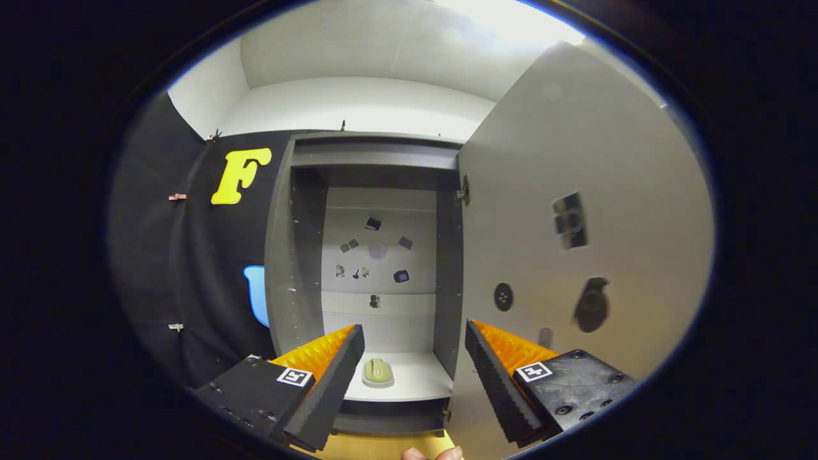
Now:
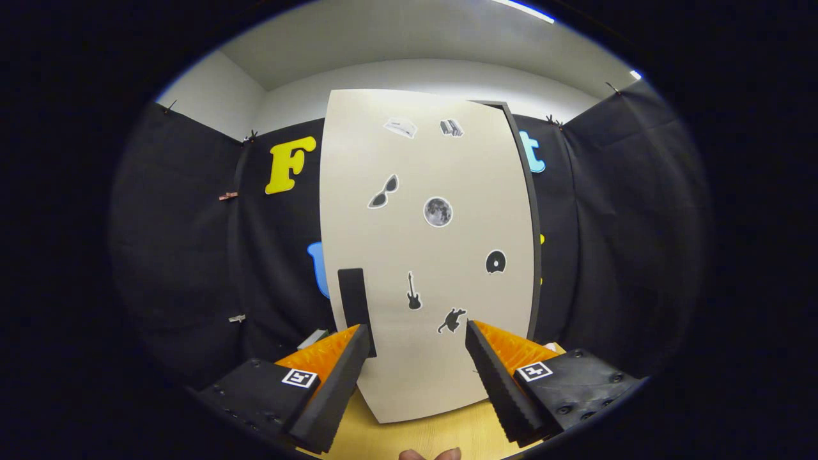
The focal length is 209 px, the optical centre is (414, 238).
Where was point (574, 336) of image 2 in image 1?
hidden
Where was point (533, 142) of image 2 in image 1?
hidden
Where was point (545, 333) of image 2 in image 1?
hidden
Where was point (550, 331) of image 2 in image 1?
hidden
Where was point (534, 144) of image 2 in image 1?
hidden
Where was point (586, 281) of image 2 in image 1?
hidden
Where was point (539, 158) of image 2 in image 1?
hidden
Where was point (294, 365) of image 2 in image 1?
on the gripper
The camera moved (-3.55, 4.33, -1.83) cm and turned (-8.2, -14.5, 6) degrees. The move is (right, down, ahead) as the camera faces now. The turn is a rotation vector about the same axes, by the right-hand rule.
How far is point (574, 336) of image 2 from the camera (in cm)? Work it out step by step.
Same point in image 1: hidden, so can't triangulate
Estimated depth ≈ 87.2 cm
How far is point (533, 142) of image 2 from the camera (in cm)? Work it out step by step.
Same point in image 1: hidden, so can't triangulate
Estimated depth ≈ 103.2 cm
